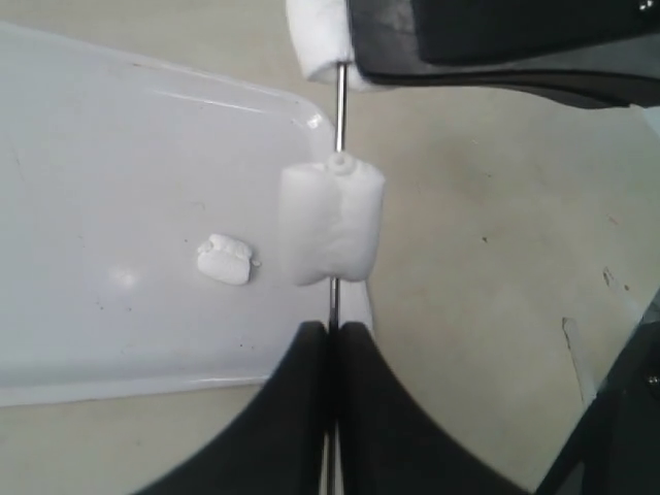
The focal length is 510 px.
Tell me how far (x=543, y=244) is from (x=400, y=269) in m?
0.178

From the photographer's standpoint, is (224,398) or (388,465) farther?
(224,398)

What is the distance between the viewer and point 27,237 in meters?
0.232

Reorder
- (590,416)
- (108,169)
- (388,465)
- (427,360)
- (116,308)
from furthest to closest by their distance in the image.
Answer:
1. (590,416)
2. (427,360)
3. (108,169)
4. (116,308)
5. (388,465)

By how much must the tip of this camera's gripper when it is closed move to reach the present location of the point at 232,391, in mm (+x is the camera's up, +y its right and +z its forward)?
(-51, -49, 133)

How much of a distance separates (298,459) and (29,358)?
0.192 meters

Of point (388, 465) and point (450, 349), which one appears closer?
point (388, 465)

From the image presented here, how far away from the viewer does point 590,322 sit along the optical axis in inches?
17.41

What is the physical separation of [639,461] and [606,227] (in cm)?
23.3

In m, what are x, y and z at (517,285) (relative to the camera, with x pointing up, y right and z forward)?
(-0.048, 0.152, 0.410)

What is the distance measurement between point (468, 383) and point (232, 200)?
195 millimetres

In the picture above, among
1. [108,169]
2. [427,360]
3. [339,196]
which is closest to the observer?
[339,196]

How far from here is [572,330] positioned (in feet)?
1.392

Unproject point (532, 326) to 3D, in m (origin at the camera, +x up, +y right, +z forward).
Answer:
(-0.079, 0.160, 0.399)

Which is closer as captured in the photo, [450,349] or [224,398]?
[224,398]

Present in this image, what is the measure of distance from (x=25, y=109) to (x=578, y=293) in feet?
1.431

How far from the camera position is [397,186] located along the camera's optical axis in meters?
0.384

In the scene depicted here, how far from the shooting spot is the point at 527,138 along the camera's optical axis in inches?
20.51

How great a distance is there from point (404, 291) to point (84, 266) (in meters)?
0.197

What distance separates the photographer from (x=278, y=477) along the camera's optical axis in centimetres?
6.1

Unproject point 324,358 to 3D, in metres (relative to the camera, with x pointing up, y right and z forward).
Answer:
(-0.026, -0.001, 0.098)

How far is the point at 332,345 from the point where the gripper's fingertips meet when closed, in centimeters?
1.7

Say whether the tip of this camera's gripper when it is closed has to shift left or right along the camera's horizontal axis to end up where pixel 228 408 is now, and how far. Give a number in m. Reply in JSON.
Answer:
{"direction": "left", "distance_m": 0.050}

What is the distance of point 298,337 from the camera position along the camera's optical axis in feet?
0.351

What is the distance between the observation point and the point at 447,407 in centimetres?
32.1

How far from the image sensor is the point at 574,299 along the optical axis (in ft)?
1.460

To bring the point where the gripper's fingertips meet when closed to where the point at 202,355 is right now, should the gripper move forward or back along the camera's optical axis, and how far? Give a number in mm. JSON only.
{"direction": "forward", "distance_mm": 132}
